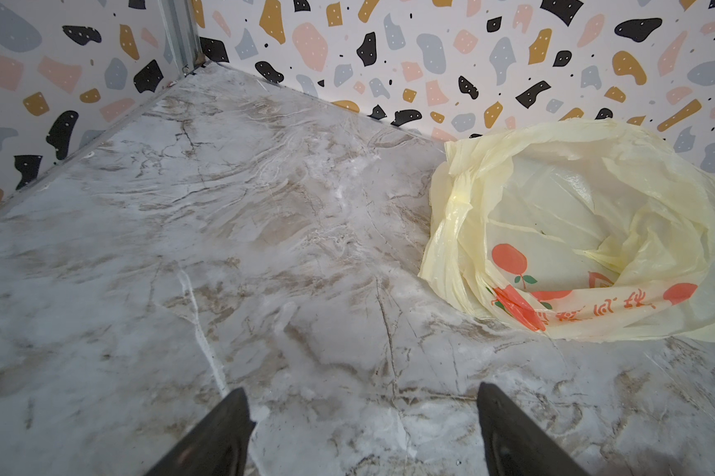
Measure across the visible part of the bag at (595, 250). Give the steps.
True size: about 22.9 cm
Edges: (589, 340), (605, 120)
Apparent size = sqrt((605 - 589)^2 + (340 - 120)^2) = 221 px
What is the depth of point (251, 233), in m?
0.28
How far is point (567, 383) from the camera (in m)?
0.27
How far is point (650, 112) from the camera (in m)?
0.43
